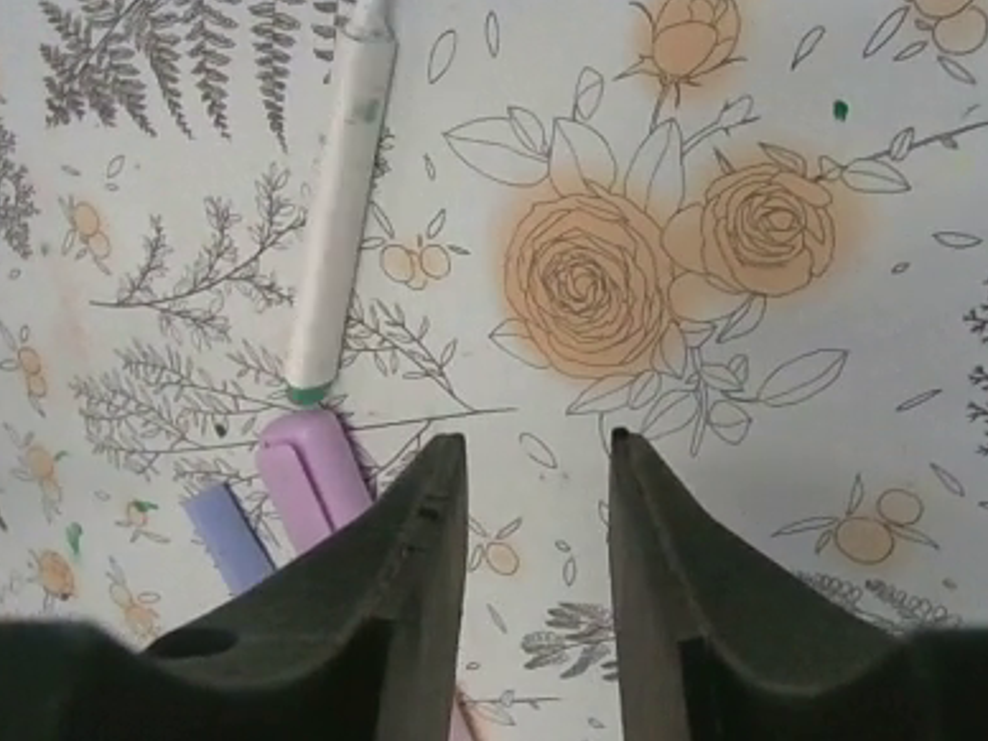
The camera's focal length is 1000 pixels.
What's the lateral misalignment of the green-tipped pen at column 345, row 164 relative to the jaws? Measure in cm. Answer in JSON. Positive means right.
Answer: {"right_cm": -5}
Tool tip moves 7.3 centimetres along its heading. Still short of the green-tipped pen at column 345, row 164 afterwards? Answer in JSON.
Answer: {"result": true}
